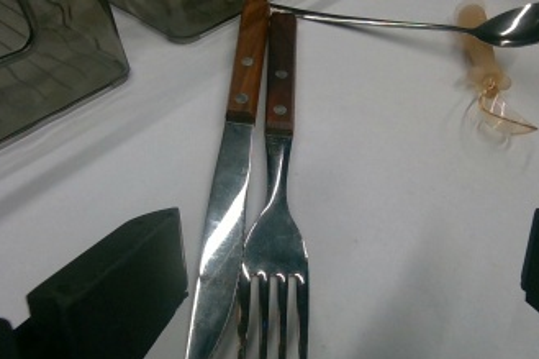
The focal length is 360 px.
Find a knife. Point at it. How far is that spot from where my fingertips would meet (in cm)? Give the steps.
Where the fingertips would meet: at (351, 220), depth ≈ 11.4 cm
Knife: at (223, 233), depth ≈ 13.1 cm
Forward = object depth - fingertip depth = 13.1 - 11.4 = 1.7 cm
Right of the fingertips ≈ -4.6 cm
Down from the fingertips ≈ 0.6 cm
Straight-line distance = sqrt(forward^2 + right^2 + down^2) = sqrt(1.7^2 + (-4.6)^2 + 0.6^2) = 4.9 cm
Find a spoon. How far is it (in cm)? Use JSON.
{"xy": [534, 22], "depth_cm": 19.7}
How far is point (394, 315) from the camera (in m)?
0.126
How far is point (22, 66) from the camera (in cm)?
13.3
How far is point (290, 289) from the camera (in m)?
0.124
